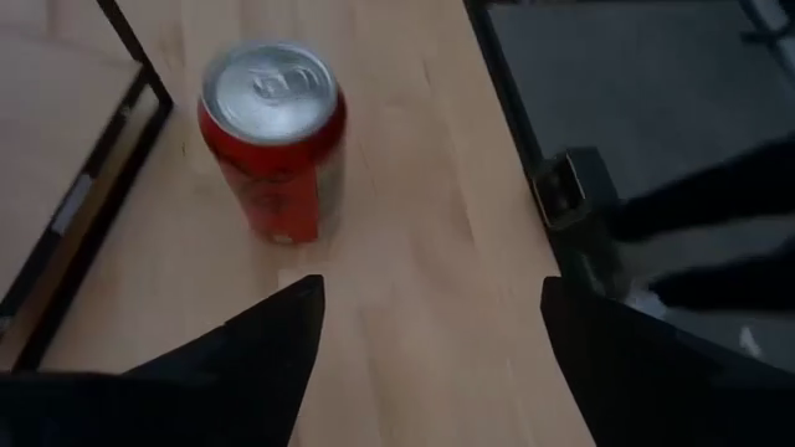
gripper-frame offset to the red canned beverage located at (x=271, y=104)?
6.4 centimeters to the left; 4.6 centimeters up; 7.7 centimeters forward
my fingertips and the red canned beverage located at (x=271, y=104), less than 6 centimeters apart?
Nope
